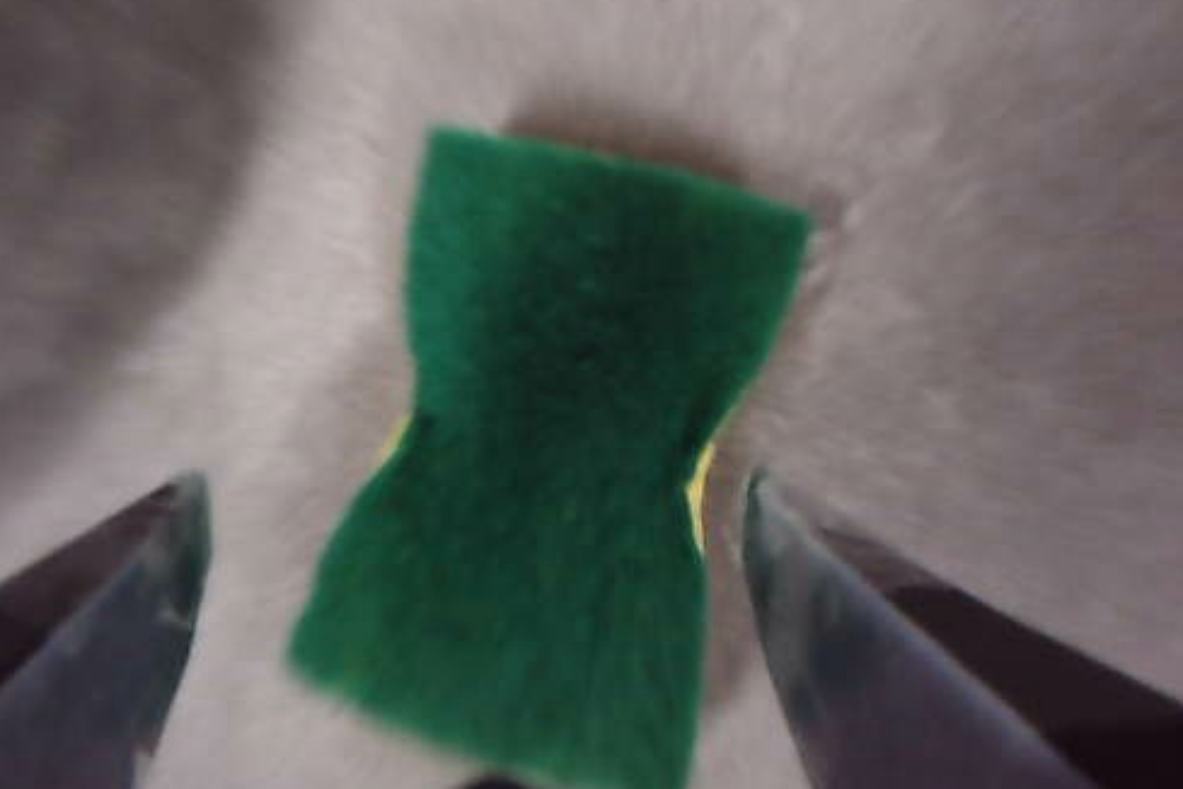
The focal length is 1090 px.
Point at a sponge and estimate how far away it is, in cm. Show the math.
Position in the image: (511, 596)
Edges: (478, 759), (610, 159)
Size in pixels = √((610 - 478)² + (759 - 159)²) = 614 px
True size ≈ 10.5 cm
Depth = focal length × true size / size in pixels = 1090 × 10.5 / 614 = 18.6 cm
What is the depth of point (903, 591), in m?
0.101
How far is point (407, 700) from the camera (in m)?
0.183
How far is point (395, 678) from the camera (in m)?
0.183
